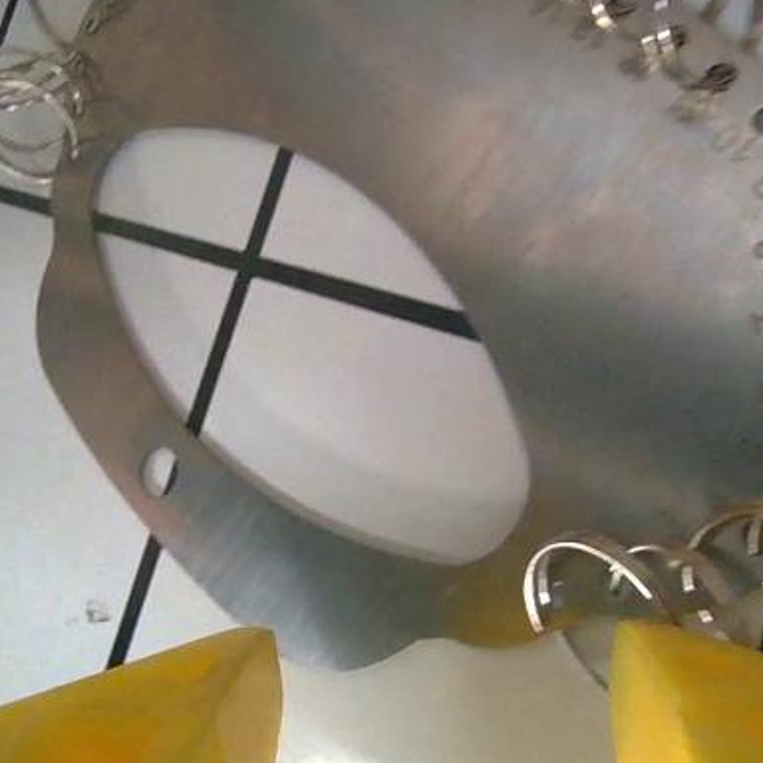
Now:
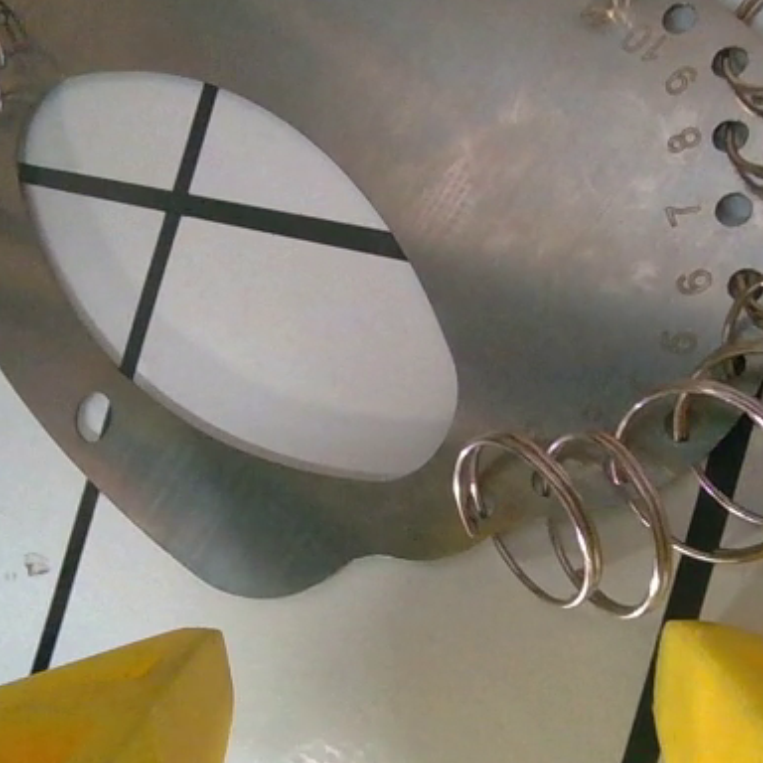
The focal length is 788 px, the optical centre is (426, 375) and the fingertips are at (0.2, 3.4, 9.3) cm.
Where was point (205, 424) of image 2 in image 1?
[271, 488]
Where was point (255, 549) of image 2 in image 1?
[317, 621]
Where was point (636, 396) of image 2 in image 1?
[714, 505]
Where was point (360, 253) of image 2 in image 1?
[434, 331]
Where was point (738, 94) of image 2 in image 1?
out of view
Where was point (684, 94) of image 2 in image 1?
out of view
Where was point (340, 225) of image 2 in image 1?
[415, 301]
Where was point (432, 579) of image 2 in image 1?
[495, 668]
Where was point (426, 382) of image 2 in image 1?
[496, 468]
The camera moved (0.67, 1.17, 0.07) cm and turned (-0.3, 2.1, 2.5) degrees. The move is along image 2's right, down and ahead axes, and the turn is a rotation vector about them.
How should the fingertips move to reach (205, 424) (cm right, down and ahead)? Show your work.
Match in image 1: (271, 488)
Lens distortion: small
With the camera's turn undone = (271, 488) rotated by (0.3, -2.1, -2.5) degrees = (246, 492)
Shift in y = 492 - 424 = 68 px
Pixels from centre = 492 - 375 = 117 px
Depth = (focal length * move down - pixels from centre * move ahead) / shift = (788 * 1.17 - 117 * 0.07) / 68 = (921.96 - 8.19) / 68 = 913.77 / 68 = 13.4 cm
Right of the camera = (x - centre x) * depth / focal length = (205 - 426) * 13.4 / 788 = -3.8 cm
Down from the camera = (y - centre y) * depth / focal length = (424 - 375) * 13.4 / 788 = 0.8 cm
Offset = (right, down, depth) - fingertips = (-3.8, 0.8, 13.4) - (0.2, 3.4, 9.3) = (-4.0, -2.6, 4.1) cm
Between the fingers? no
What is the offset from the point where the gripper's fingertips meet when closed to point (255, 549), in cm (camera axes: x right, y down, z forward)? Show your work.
Match in image 1: (317, 621)
Lens distortion: small
With the camera's turn undone = (317, 621) rotated by (0.3, -2.1, -2.5) degrees = (298, 623)
Shift in y = 623 - 549 = 74 px
Pixels from centre = 623 - 375 = 248 px
Depth = (focal length * move down - pixels from centre * move ahead) / shift = (788 * 1.17 - 248 * 0.07) / 74 = (921.96 - 17.36) / 74 = 904.6 / 74 = 12.2 cm
Right of the camera = (x - centre x) * depth / focal length = (255 - 426) * 12.2 / 788 = -2.6 cm
Down from the camera = (y - centre y) * depth / focal length = (549 - 375) * 12.2 / 788 = 2.7 cm
Offset = (right, down, depth) - fingertips = (-2.6, 2.7, 12.2) - (0.2, 3.4, 9.3) = (-2.8, -0.7, 2.9) cm
Between the fingers? no
